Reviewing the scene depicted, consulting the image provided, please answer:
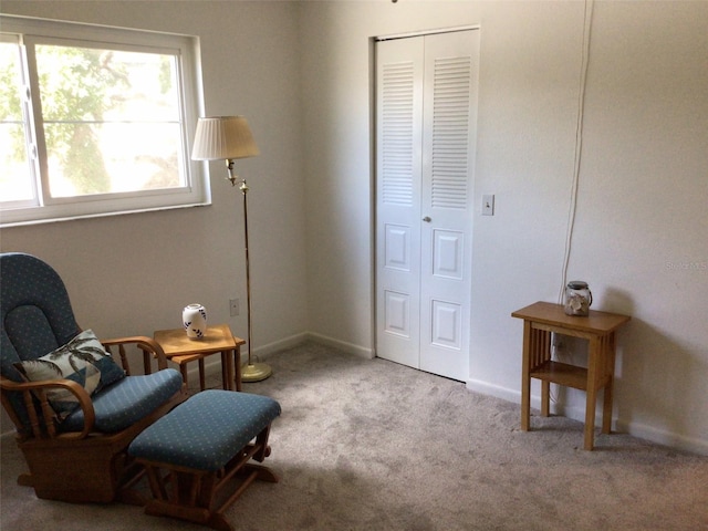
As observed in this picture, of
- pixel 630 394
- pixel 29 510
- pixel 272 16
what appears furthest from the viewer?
pixel 272 16

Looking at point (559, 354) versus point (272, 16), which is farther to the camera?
point (272, 16)

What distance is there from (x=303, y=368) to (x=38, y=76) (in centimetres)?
223

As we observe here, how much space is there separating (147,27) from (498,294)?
240 centimetres

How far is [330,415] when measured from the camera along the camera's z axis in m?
3.27

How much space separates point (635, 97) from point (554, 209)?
63 cm

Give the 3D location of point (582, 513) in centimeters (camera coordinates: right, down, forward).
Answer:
(91, 99, 241)

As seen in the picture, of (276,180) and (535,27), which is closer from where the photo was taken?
(535,27)

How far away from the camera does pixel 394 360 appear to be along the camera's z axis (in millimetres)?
4023

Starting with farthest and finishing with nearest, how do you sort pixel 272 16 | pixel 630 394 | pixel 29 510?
pixel 272 16 → pixel 630 394 → pixel 29 510

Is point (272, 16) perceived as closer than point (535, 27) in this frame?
No

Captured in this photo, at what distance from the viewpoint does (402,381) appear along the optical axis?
3709 millimetres

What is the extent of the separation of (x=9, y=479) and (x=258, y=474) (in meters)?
1.11

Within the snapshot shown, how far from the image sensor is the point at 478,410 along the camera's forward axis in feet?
10.8

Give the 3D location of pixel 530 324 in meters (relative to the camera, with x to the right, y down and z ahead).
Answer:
(0.86, 0.29, 2.94)

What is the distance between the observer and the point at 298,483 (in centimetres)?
263

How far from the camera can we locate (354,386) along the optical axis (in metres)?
3.63

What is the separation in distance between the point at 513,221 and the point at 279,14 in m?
2.04

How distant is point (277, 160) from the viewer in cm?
404

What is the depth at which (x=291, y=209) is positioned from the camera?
13.8 feet

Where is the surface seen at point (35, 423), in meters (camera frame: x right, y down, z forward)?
(-1.26, 0.63, 2.40)

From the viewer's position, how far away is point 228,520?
2375mm

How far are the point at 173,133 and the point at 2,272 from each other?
137cm
